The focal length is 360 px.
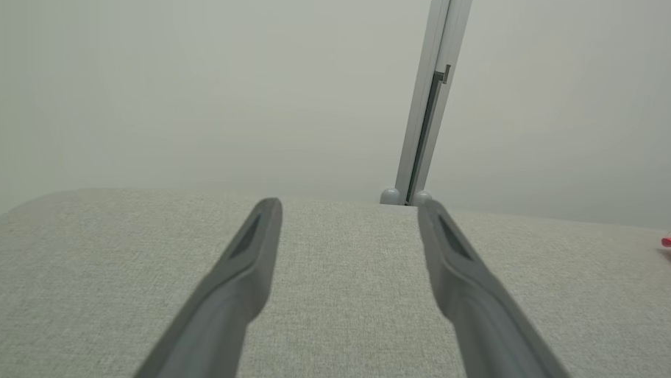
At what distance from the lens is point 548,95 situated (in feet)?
2.188

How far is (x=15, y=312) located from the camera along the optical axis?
0.259 m

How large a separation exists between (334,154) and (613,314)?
541 mm

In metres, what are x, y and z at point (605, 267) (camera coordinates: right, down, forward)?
(0.281, 0.082, 0.353)

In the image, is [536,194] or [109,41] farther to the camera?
[536,194]

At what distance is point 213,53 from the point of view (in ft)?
2.158

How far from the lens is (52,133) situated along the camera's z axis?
2.427ft

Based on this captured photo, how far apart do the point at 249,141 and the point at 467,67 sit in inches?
17.52

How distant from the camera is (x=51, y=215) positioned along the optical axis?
384 millimetres

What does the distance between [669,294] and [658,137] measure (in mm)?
555

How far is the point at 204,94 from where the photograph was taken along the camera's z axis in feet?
2.273

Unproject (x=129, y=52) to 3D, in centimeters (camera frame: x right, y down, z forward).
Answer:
(-37.1, -24.6, 66.2)

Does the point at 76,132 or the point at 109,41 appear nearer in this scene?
the point at 109,41

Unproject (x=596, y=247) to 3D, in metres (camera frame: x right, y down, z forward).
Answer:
(0.302, 0.068, 0.395)

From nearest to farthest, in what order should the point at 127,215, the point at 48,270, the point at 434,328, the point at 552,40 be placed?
the point at 434,328
the point at 48,270
the point at 127,215
the point at 552,40

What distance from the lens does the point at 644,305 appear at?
30.1cm

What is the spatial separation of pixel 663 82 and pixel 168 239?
0.887m

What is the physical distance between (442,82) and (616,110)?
361 mm

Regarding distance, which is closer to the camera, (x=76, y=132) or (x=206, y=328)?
(x=206, y=328)

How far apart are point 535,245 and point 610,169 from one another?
1.705 ft

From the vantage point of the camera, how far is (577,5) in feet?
1.941

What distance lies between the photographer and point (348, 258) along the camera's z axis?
0.336 m

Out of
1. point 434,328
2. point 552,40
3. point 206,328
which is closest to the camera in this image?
point 206,328
